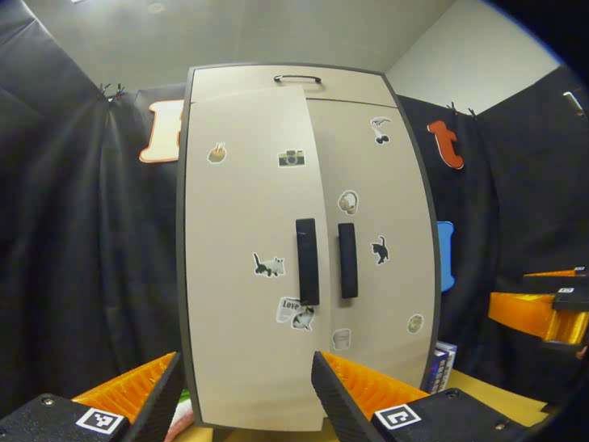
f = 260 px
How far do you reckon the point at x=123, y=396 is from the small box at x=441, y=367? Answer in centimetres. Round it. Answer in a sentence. That's roughly 77cm.
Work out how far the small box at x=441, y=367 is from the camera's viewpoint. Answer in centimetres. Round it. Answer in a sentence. That's 52cm.
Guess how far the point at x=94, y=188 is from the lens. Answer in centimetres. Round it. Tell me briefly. Maybe 65cm.
